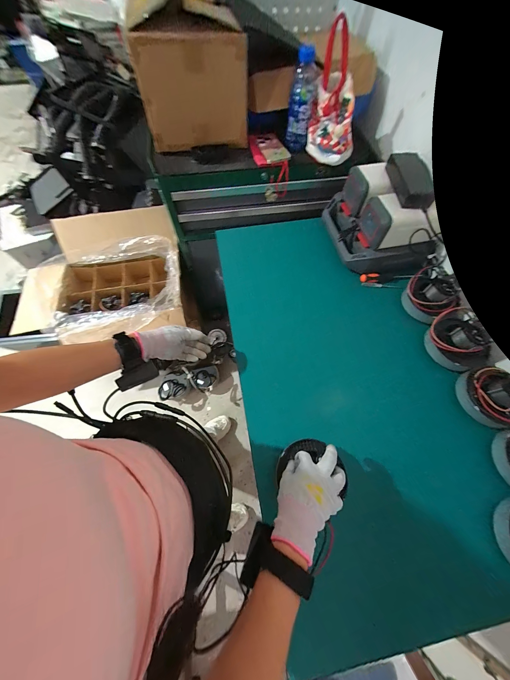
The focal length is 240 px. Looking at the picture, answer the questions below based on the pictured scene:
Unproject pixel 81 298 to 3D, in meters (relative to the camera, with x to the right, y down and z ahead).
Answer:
(-0.835, -0.196, 1.144)

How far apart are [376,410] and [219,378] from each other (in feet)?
2.75

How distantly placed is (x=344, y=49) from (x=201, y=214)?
572 mm

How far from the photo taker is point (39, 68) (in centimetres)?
146.7

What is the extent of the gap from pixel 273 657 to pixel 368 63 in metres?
1.31

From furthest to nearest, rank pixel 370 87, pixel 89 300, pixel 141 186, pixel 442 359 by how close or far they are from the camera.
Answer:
pixel 141 186 → pixel 89 300 → pixel 370 87 → pixel 442 359

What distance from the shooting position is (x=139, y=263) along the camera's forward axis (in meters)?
1.20

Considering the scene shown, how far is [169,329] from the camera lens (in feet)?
1.57

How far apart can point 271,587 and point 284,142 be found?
3.485 ft

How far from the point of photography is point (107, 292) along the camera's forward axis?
112.5 cm

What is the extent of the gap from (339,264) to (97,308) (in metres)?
1.07

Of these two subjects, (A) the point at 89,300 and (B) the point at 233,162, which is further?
(A) the point at 89,300

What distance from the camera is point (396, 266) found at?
26.40 inches

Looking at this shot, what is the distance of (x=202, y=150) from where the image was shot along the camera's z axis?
75.0 cm

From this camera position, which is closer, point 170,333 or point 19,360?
point 19,360

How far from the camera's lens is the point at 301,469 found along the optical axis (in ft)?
1.19

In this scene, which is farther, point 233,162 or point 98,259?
point 98,259

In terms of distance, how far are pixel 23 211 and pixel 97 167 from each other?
697mm

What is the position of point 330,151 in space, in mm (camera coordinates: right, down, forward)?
(226, -563, 713)

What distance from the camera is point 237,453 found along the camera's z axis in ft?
3.84

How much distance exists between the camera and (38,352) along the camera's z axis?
0.33 metres

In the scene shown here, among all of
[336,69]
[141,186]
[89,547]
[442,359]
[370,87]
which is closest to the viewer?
[89,547]

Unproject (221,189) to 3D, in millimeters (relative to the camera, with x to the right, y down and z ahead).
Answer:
(-108, -478, 760)
